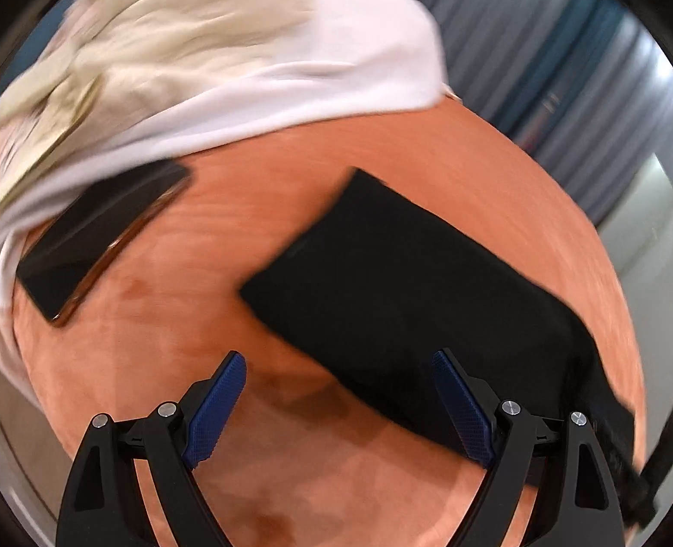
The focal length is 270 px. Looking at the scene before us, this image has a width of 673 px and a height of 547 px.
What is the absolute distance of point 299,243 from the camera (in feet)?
0.583

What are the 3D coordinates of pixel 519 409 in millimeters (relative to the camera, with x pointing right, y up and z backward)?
(59, -44, -63)

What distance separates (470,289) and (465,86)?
193.3cm

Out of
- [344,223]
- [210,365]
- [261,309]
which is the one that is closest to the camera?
[210,365]

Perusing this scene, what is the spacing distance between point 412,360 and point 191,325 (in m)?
0.134

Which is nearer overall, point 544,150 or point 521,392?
point 521,392

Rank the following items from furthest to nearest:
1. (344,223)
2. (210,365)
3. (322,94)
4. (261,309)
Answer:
(322,94)
(344,223)
(261,309)
(210,365)

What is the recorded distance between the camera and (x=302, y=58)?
29.6 centimetres

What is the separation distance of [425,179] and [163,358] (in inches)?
13.62

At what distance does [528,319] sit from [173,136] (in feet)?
1.237

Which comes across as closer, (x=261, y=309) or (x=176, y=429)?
(x=176, y=429)

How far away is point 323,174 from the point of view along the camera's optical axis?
0.829 feet

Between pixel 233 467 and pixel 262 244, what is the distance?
0.140m

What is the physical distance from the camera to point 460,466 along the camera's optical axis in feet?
0.414

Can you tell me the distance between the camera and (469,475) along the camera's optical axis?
0.405 ft

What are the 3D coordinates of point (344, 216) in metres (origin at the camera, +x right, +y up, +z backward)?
(0.006, 0.043, -0.194)

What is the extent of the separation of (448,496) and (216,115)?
375 millimetres

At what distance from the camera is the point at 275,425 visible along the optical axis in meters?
0.117

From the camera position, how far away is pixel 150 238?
15.1cm

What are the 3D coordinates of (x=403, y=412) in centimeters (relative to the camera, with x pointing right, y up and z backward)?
(3.9, -8.2, -13.8)

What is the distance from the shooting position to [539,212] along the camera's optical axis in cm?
49.9

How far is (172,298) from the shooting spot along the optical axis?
136 mm

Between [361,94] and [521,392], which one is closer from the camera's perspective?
[521,392]
